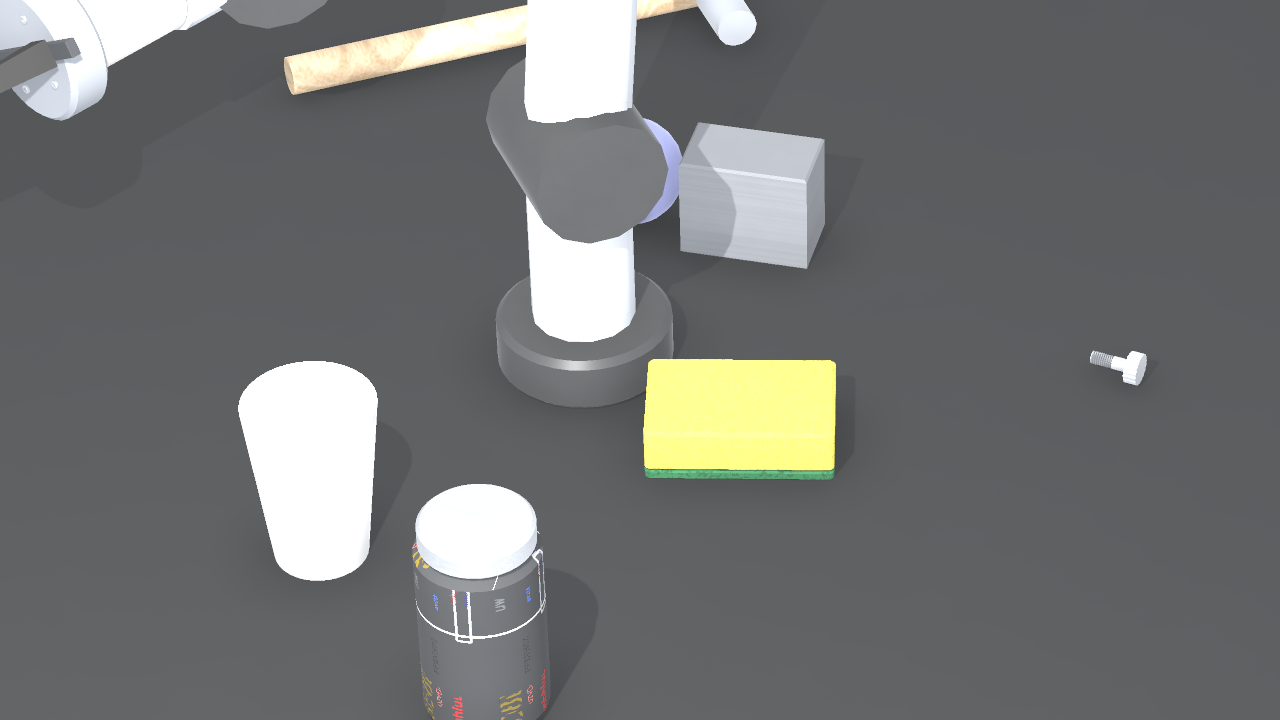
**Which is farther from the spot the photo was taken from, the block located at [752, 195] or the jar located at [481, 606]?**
The block

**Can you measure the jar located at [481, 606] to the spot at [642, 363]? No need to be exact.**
0.3m

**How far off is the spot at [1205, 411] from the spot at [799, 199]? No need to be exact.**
0.3m

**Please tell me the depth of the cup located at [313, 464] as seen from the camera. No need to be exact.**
2.4m

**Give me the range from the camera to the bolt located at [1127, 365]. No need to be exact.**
2.6m

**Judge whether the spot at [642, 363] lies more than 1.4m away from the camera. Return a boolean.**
True

